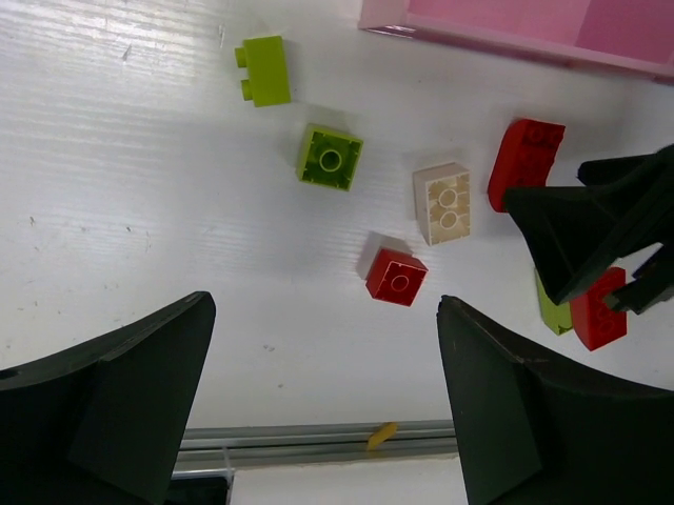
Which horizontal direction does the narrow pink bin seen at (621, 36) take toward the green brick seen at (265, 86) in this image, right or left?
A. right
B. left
B
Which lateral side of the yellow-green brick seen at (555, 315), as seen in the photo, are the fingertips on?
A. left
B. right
A
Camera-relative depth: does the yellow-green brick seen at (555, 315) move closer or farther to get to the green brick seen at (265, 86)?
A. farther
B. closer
B
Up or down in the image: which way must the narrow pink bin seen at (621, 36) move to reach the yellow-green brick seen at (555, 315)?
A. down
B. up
A
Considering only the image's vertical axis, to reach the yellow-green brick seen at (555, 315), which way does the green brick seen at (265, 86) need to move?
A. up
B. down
B
